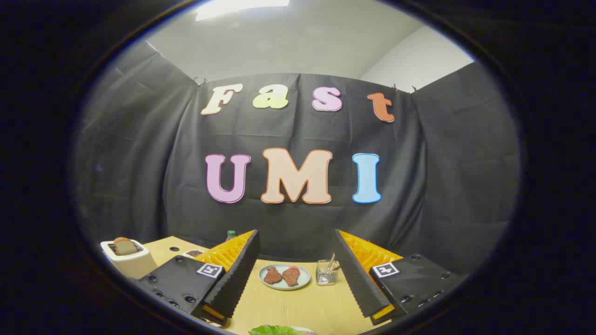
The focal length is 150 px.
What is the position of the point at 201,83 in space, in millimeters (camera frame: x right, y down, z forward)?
(-903, -928, 912)

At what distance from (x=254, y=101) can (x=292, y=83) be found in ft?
1.048

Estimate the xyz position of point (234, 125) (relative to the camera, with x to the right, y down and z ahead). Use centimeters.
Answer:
(-41.9, -34.0, 84.1)

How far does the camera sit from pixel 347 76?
1801 mm

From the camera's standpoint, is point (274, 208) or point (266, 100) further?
point (266, 100)

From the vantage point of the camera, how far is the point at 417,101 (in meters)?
0.861

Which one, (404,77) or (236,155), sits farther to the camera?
(404,77)

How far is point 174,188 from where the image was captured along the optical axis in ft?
2.374

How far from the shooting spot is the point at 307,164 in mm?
804

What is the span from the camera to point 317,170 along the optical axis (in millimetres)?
800

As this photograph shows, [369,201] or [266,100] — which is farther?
[266,100]

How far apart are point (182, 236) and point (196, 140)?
0.729m

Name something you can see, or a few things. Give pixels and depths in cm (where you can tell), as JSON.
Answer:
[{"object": "clear glass cup", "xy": [327, 273]}, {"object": "pale wooden table", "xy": [298, 307]}, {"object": "square black-and-white marker tag", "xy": [210, 270]}, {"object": "leafy greens", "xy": [274, 330]}, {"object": "green bottle cap", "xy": [231, 233], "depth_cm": 48.2}, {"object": "boxy cream toaster", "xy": [126, 258]}]

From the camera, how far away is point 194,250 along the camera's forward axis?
508 millimetres

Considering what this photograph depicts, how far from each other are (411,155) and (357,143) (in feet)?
1.266

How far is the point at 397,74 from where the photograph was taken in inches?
41.79

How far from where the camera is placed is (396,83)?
1.126 metres

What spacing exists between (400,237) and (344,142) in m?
0.765
